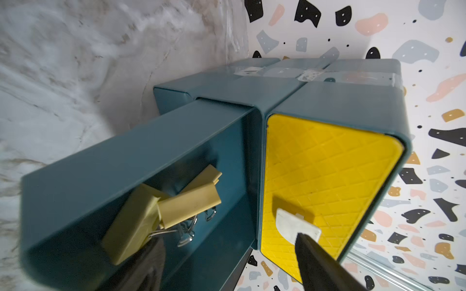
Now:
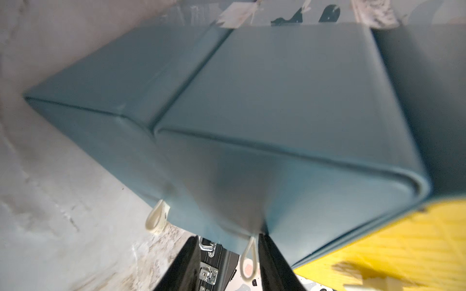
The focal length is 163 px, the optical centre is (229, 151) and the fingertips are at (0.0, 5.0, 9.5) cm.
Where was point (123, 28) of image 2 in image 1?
[197, 71]
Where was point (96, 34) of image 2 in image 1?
[183, 70]
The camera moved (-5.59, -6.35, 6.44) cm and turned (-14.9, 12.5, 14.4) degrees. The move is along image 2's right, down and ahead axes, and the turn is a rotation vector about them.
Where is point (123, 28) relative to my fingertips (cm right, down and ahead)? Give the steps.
In image 1: (197, 71)
Lens distortion: small, but non-square pixels can throw off triangulation
Estimated depth ≈ 11.1 cm
Right of the camera ≈ -7.2 cm
Down from the camera ≈ -7.9 cm
Offset = (right, down, depth) − fingertips = (-7.2, -7.9, 11.1) − (0.0, 5.0, 9.5) = (-7.2, -12.9, 1.6) cm
Between the fingers? no
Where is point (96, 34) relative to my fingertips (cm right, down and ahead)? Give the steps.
In image 1: (183, 70)
Lens distortion: small, but non-square pixels can throw off triangulation
Estimated depth ≈ 9.7 cm
Right of the camera ≈ -7.9 cm
Down from the camera ≈ -6.6 cm
Offset = (right, down, depth) − fingertips = (-7.9, -6.6, 9.7) − (0.0, 5.0, 9.5) = (-7.9, -11.6, 0.2) cm
Between the fingers? no
